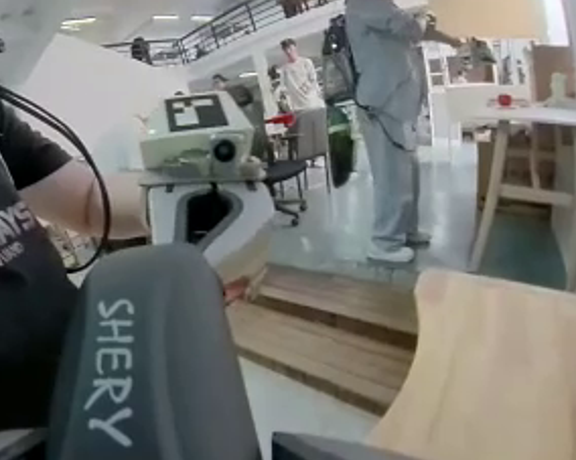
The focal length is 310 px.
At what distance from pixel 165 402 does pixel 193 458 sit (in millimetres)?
20

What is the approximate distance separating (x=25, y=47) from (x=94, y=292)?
3610 mm

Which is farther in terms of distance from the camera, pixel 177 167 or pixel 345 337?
pixel 345 337

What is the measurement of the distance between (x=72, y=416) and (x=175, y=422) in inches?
1.37

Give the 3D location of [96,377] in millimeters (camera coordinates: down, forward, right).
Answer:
(48, 78, -59)

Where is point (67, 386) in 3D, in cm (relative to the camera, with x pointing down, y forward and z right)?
(5.2, 7.4, -6.9)

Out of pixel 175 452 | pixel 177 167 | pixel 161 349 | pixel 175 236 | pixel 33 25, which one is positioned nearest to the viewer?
pixel 175 452

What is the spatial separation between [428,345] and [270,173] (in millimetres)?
1864

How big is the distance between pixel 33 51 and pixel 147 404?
3707mm

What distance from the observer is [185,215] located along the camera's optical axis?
21.0 cm

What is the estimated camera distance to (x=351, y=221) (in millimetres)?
2352

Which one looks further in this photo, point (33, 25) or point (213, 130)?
point (33, 25)

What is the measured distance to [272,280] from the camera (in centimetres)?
178.4

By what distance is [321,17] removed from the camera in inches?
206.51

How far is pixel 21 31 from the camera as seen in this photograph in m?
1.913

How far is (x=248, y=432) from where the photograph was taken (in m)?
0.093

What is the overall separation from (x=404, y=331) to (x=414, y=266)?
503 mm

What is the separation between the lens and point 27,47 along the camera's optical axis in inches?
83.06

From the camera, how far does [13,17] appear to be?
5.706 feet

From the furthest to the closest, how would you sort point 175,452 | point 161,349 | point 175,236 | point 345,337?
1. point 345,337
2. point 175,236
3. point 161,349
4. point 175,452

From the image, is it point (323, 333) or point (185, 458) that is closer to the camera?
point (185, 458)

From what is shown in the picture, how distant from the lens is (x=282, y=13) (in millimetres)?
5593

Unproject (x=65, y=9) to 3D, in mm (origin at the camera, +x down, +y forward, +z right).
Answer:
(-2097, 1993, -1705)
